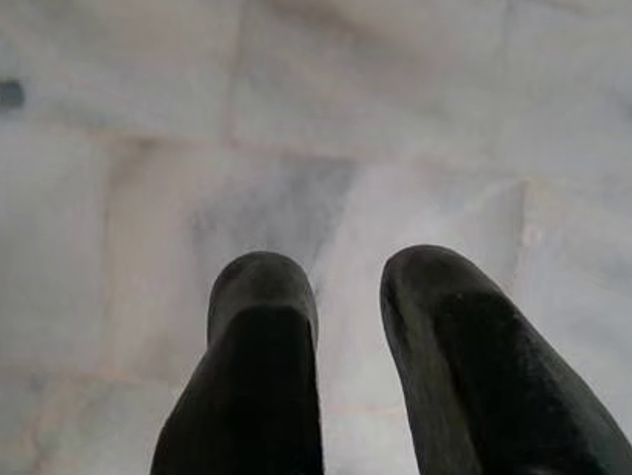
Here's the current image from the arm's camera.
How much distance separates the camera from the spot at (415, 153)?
64.9 cm

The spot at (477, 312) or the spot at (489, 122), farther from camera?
the spot at (489, 122)

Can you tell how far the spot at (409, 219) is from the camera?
64.6 cm

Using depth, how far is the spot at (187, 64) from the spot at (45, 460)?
43.7 cm

